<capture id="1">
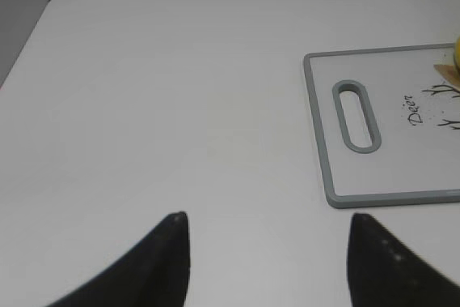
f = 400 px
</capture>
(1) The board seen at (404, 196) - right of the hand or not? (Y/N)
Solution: Y.
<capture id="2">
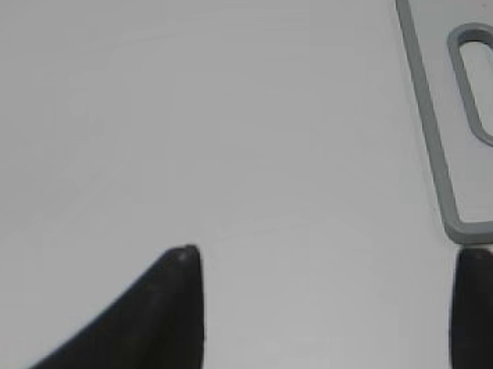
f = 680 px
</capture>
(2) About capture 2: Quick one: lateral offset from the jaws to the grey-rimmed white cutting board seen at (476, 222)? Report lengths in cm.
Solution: 8.7 to the right
